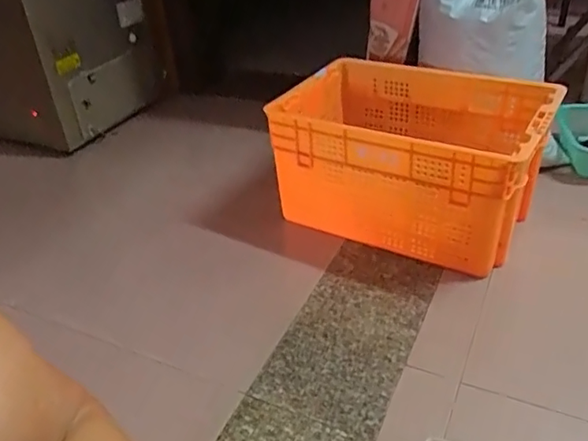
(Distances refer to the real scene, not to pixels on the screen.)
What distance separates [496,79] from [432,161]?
0.42 m

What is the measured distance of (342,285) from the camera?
1.28 m

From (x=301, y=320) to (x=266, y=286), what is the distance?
0.36 meters

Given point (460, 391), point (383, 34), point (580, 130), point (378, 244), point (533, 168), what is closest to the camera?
point (460, 391)

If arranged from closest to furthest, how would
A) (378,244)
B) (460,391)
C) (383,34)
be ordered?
(460,391) < (378,244) < (383,34)

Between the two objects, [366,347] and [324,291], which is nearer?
[366,347]

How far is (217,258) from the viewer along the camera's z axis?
1.65m

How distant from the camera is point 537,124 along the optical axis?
118.0cm

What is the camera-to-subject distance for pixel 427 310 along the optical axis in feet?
3.87

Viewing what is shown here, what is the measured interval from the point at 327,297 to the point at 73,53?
1203 millimetres

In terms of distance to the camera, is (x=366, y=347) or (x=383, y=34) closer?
(x=366, y=347)

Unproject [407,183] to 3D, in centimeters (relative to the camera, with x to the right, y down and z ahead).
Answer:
(24.9, -8.3, 122.7)

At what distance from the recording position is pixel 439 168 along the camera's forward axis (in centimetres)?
114.2

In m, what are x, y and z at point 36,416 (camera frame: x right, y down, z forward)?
(-0.134, 0.102, 0.290)

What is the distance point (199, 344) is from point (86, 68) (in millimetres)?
1004

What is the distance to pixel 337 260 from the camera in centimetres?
138.2

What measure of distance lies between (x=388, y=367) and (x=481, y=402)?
17.5cm

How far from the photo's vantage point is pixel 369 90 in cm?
151.7

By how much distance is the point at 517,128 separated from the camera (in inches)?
54.08

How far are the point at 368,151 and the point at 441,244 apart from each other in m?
0.28

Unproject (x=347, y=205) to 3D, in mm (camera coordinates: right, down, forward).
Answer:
(131, -37, 1356)

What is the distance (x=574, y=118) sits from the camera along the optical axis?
177.0 centimetres

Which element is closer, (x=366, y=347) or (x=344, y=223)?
(x=366, y=347)
